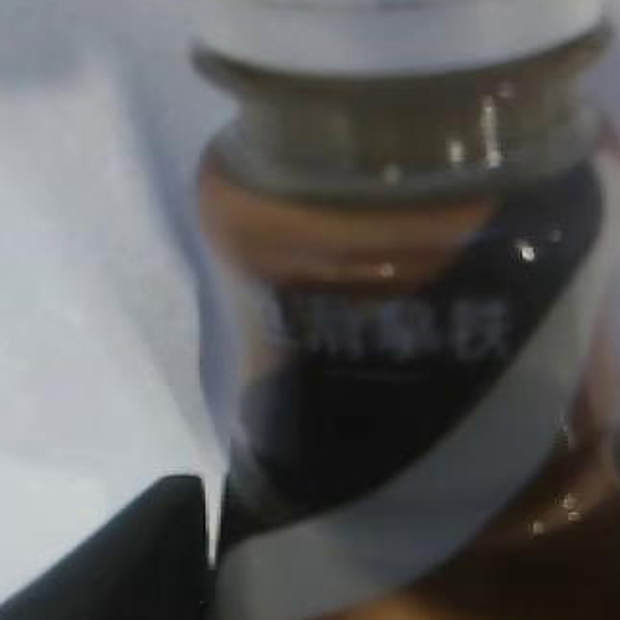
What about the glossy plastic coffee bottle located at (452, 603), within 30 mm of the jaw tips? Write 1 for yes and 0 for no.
0
